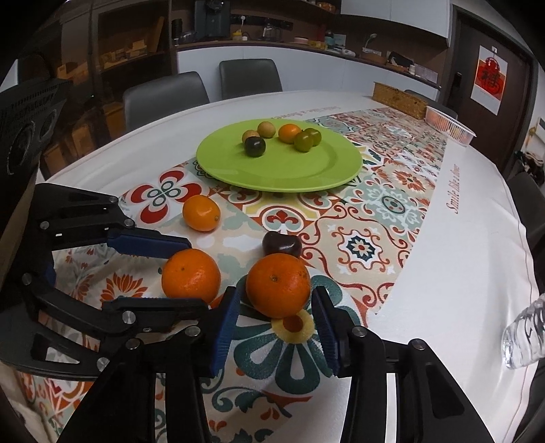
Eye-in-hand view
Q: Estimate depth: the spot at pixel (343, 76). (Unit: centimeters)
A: 146.4 centimeters, roughly.
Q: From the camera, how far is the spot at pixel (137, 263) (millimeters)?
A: Its depth is about 151 millimeters.
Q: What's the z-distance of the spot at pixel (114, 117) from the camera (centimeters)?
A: Around 67.5 centimeters.
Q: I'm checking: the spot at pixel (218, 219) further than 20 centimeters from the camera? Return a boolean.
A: false
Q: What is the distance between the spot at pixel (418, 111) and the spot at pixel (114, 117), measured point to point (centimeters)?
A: Roughly 140.2 centimeters in a straight line.
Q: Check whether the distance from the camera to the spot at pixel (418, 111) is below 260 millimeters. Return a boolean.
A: false
